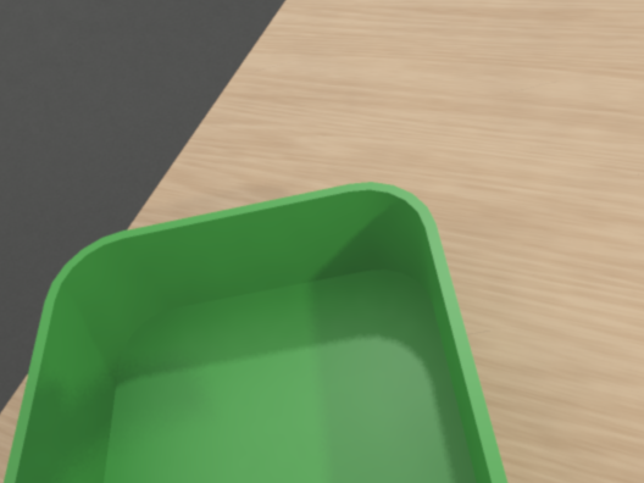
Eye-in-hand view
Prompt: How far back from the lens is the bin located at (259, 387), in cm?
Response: 33.3 centimeters.

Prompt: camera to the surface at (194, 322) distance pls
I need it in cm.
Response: 36.9 centimeters.

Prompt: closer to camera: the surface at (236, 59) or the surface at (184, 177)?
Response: The surface at (184, 177).

